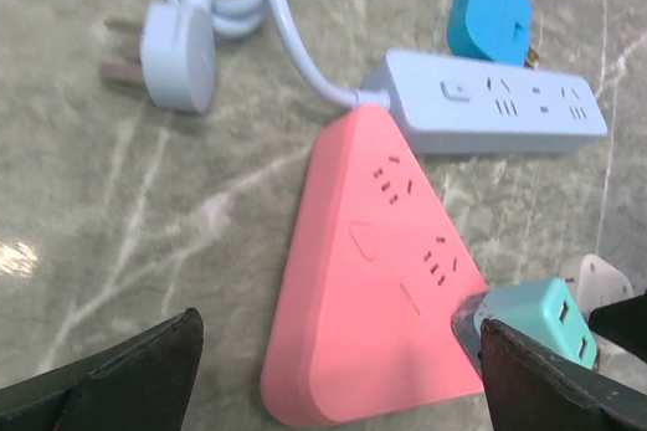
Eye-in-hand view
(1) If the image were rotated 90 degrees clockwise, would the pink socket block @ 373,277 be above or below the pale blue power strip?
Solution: above
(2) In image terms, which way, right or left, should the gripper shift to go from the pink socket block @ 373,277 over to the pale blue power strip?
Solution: right
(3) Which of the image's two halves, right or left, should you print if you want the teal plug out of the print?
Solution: left
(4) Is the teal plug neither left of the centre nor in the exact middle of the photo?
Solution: yes
